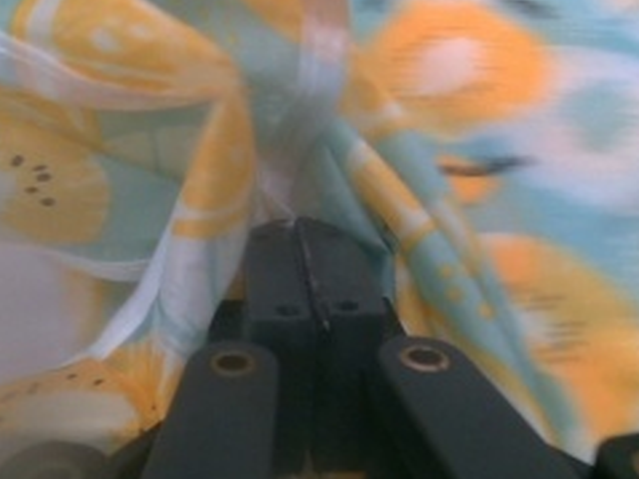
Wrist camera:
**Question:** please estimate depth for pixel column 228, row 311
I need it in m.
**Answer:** It's 0.089 meters away.

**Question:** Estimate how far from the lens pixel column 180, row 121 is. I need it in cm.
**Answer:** Estimated at 10.6 centimeters.

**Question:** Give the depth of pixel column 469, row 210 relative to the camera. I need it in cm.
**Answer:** Around 10.9 centimeters.

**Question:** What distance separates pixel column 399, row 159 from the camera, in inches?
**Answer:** It's roughly 4.3 inches from the lens.

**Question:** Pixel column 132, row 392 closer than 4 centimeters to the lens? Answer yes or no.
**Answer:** No.

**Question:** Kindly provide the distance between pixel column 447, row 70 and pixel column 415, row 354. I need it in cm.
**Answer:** Around 9.5 centimeters.

